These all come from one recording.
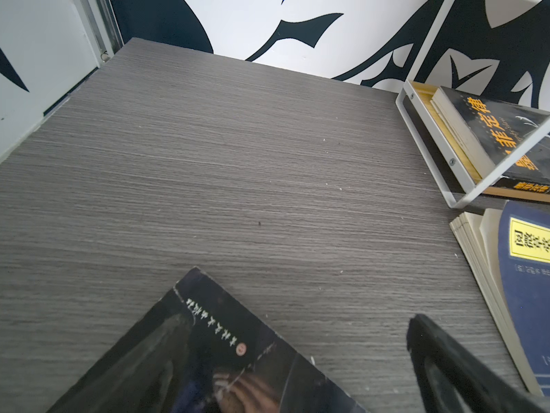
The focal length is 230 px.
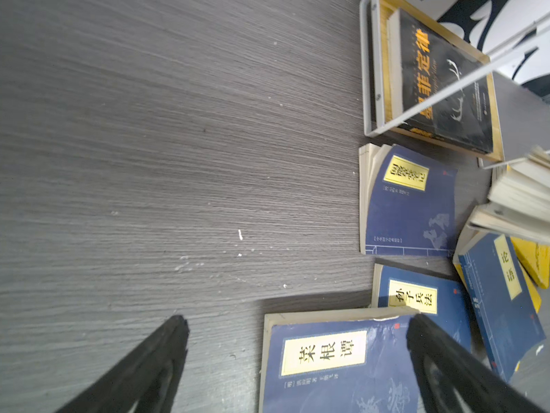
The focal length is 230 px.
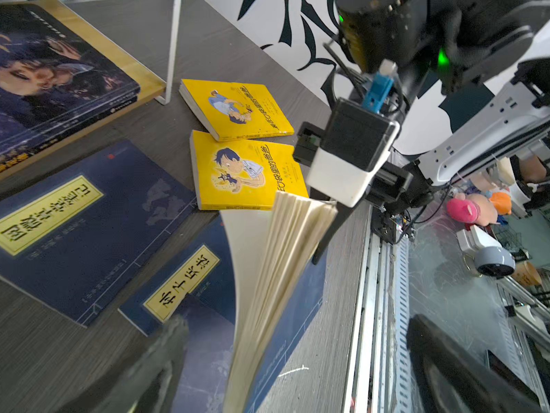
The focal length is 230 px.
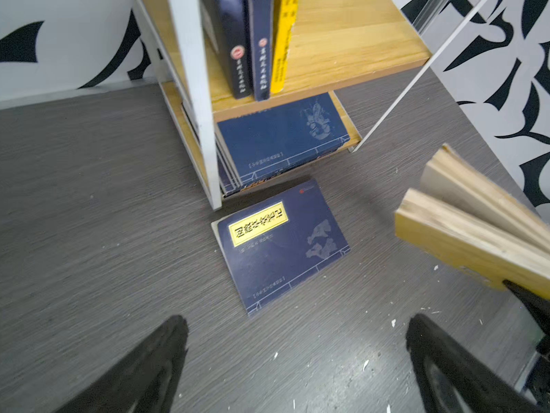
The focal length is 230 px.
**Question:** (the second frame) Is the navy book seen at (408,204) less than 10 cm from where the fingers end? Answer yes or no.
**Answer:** No

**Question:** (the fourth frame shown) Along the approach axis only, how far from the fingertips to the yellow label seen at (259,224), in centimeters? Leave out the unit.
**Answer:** 23

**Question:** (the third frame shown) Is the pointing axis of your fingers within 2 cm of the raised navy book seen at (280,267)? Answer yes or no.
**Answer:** Yes

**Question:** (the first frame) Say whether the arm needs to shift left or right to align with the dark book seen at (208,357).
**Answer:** left

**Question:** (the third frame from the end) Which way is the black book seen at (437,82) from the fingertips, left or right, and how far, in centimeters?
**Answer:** right by 20

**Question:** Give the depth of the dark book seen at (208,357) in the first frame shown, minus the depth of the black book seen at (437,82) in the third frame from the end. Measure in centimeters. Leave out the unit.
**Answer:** -20

